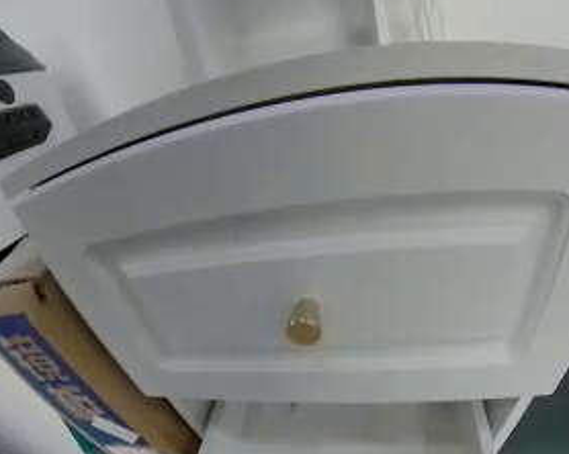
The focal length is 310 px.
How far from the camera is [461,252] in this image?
0.486ft

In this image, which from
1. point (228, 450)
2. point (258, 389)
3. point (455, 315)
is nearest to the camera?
point (455, 315)

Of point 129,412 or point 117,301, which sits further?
point 129,412

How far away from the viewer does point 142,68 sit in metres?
0.73

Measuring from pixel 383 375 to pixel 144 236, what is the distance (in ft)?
0.60

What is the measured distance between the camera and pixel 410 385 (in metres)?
0.19

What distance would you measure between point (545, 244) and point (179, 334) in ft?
0.79

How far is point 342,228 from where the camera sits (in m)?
0.16

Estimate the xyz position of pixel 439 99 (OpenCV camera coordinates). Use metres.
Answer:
(0.062, -0.056, 0.124)

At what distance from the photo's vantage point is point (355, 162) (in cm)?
14.1

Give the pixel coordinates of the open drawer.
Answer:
(353,442)

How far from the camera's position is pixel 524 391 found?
17.7 cm

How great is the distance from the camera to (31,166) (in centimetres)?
17.4

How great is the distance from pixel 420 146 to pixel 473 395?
19.0cm

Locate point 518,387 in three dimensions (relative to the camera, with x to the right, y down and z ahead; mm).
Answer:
(181, 110, 177)

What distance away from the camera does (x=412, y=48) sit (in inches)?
4.89

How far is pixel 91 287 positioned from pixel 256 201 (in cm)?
14.6
